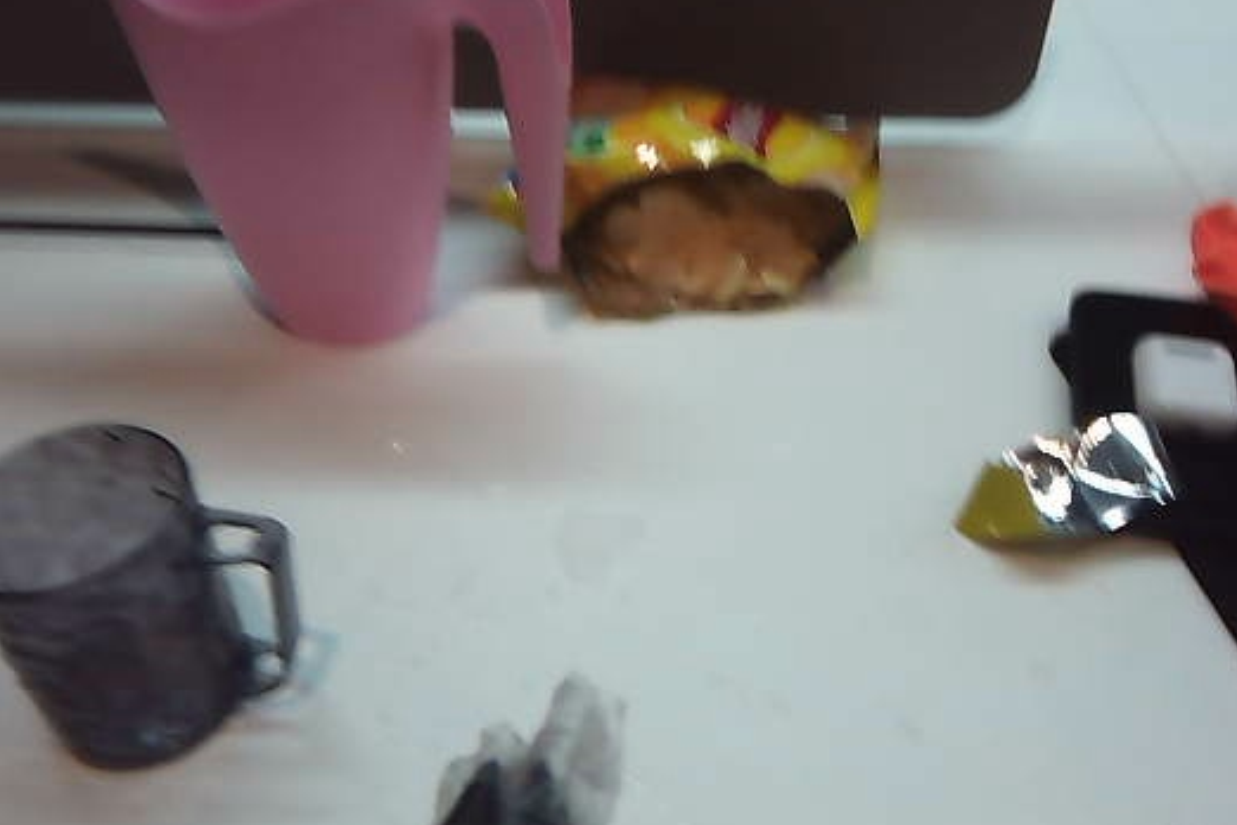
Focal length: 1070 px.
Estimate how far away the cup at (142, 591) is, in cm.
38.1
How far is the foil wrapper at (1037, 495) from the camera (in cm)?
44.6
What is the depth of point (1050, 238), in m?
0.643
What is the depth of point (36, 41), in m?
0.733
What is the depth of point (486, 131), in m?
0.763
